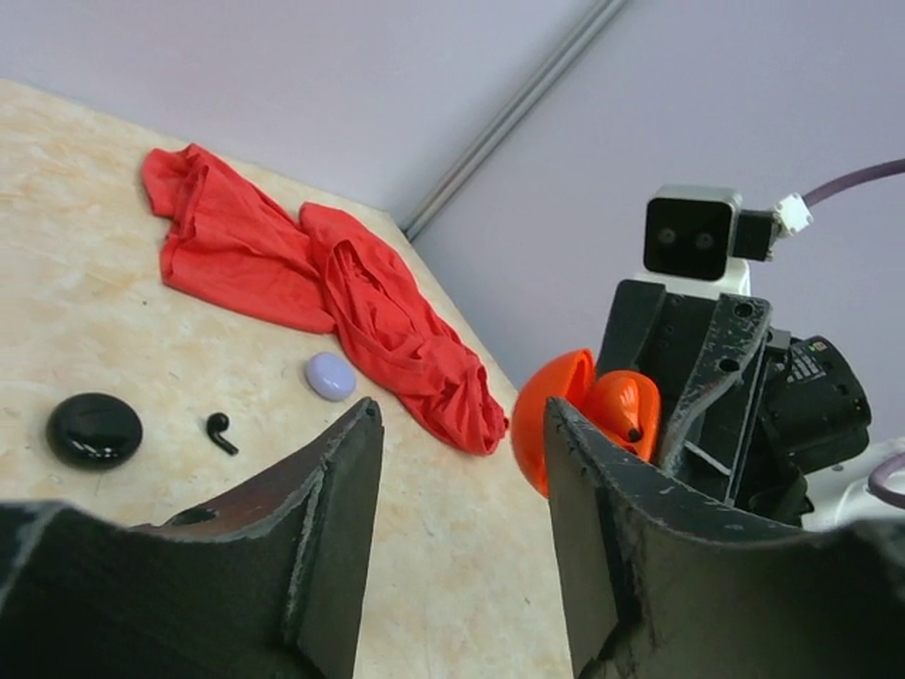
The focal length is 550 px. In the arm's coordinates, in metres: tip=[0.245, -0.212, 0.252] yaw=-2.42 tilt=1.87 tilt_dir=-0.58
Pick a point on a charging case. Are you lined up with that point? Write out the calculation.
Charging case: pixel (94, 429)
Spot straight below the gripper: below the picture
Gap right in the picture ≈ -0.097 m
Gap up in the picture ≈ 0.126 m
Picture right, in the arm's axes = (cos(yaw), sin(yaw)) = (cos(-2.42), sin(-2.42)) = (-0.751, -0.661)
Picture up, in the arm's axes = (-sin(yaw), cos(yaw)) = (0.661, -0.751)
Move = gap right × picture right + gap up × picture up = -0.097 × (-0.751, -0.661) + 0.126 × (0.661, -0.751) = (0.156, -0.031) m
Goal = tip + move = (0.245, -0.212) + (0.156, -0.031) = (0.401, -0.243) m
Length of the move = √(0.156² + (-0.031)²) = 0.159 m
Lined up (within 0.02 m)? 0.159 ≥ 0.02, so no
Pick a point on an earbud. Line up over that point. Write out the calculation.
Earbud: pixel (219, 432)
Spot straight below the gripper: below the picture
Gap right in the picture ≈ -0.038 m
Gap up in the picture ≈ 0.190 m
Picture right, in the arm's axes = (cos(yaw), sin(yaw)) = (cos(-2.42), sin(-2.42)) = (-0.751, -0.661)
Picture up, in the arm's axes = (-sin(yaw), cos(yaw)) = (0.661, -0.751)
Move = gap right × picture right + gap up × picture up = -0.038 × (-0.751, -0.661) + 0.190 × (0.661, -0.751) = (0.154, -0.118) m
Goal = tip + move = (0.245, -0.212) + (0.154, -0.118) = (0.399, -0.330) m
Length of the move = √(0.154² + (-0.118)²) = 0.194 m
Lined up before moving (within 0.02 m)? 0.194 ≥ 0.02, so no
